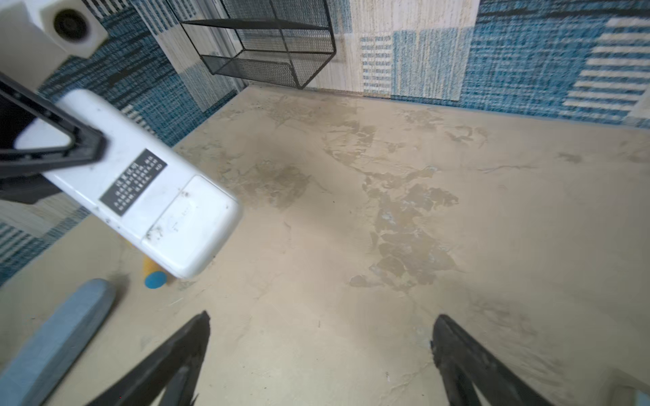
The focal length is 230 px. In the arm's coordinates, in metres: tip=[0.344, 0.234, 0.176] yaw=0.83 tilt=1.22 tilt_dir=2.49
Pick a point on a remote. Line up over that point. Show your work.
Remote: pixel (141, 189)
Going straight down, the gripper lands at: (362, 381)
Offset right in the image: about -0.098 m
Offset up in the image: about 0.069 m
Image right, in the arm's axes = (cos(yaw), sin(yaw)) = (cos(0.83), sin(0.83)) = (0.675, 0.738)
Image up, in the arm's axes = (-sin(yaw), cos(yaw)) = (-0.738, 0.675)
Move = offset right * image right + offset up * image up = -0.098 * (0.675, 0.738) + 0.069 * (-0.738, 0.675) = (-0.117, -0.026) m
New position = tip + move = (0.344, 0.234) + (-0.117, -0.026) = (0.227, 0.208) m
Length of the move = sqrt((-0.117)^2 + (-0.026)^2) = 0.120 m
Lined up before moving (within 0.02 m)? 0.120 >= 0.02, so no
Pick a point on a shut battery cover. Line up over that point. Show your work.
Shut battery cover: pixel (191, 214)
Going straight down, the gripper lands at: (362, 381)
Offset right in the image: about -0.072 m
Offset up in the image: about 0.059 m
Image right, in the arm's axes = (cos(yaw), sin(yaw)) = (cos(0.83), sin(0.83)) = (0.675, 0.738)
Image up, in the arm's axes = (-sin(yaw), cos(yaw)) = (-0.738, 0.675)
Move = offset right * image right + offset up * image up = -0.072 * (0.675, 0.738) + 0.059 * (-0.738, 0.675) = (-0.092, -0.013) m
New position = tip + move = (0.344, 0.234) + (-0.092, -0.013) = (0.252, 0.221) m
Length of the move = sqrt((-0.092)^2 + (-0.013)^2) = 0.093 m
Lined up before moving (within 0.02 m)? 0.093 >= 0.02, so no
